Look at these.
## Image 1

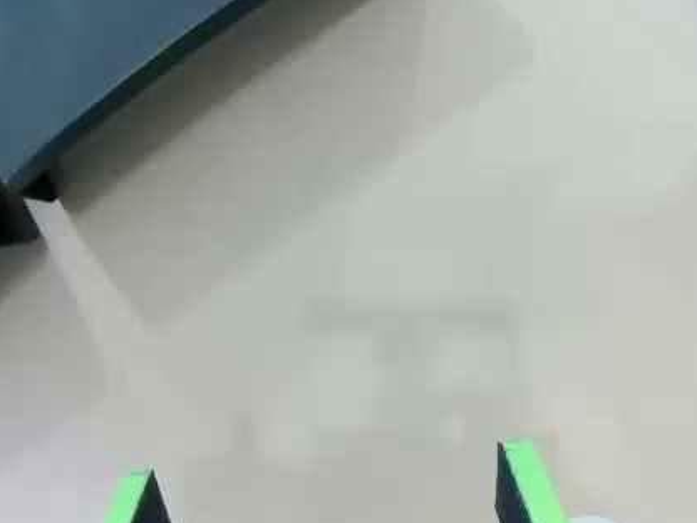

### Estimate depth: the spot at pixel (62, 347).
Roughly 26.1 centimeters from the viewpoint.

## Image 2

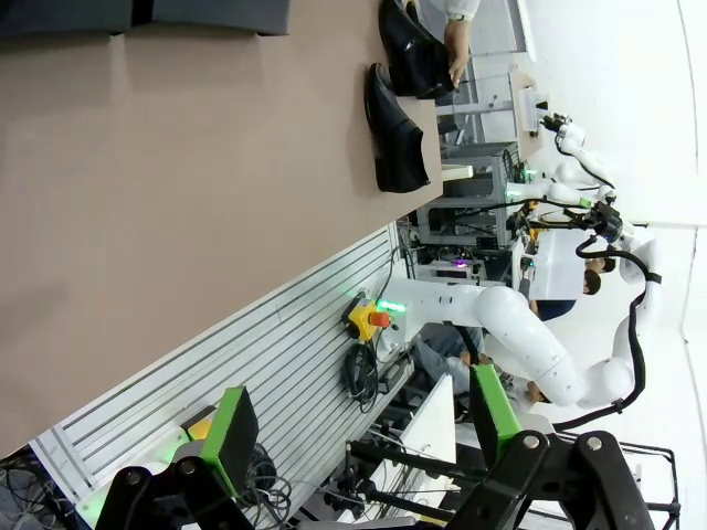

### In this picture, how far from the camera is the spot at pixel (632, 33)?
Depth: 278.6 centimeters.

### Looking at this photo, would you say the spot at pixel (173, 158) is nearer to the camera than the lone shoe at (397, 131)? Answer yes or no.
yes

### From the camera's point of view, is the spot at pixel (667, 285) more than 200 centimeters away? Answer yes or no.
yes

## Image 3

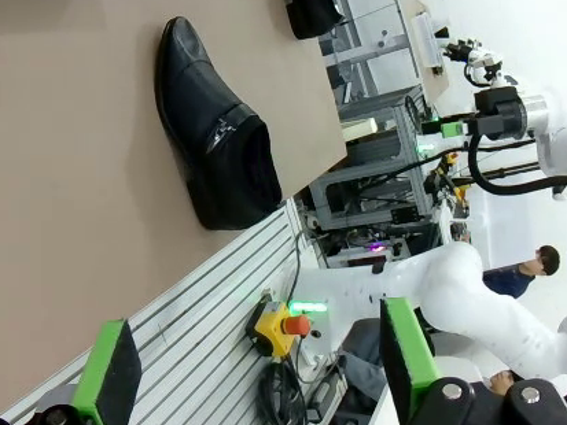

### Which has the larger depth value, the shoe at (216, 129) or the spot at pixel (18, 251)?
The shoe at (216, 129), by depth.

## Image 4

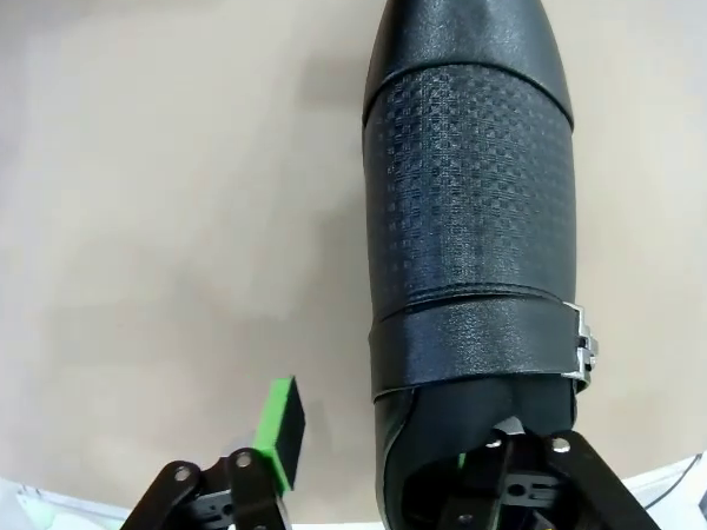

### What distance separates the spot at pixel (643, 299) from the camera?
The camera is 20.0 centimeters from the spot at pixel (643, 299).

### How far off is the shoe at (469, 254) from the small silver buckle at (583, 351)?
I'd say 5.0 centimeters.

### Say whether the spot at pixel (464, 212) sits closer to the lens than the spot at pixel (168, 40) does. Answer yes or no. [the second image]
no

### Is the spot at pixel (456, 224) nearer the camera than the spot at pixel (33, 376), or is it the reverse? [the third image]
Should be the spot at pixel (33, 376).

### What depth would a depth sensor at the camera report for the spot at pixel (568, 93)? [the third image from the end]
I'd say 341.1 centimeters.

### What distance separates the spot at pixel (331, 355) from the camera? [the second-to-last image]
Around 113.9 centimeters.

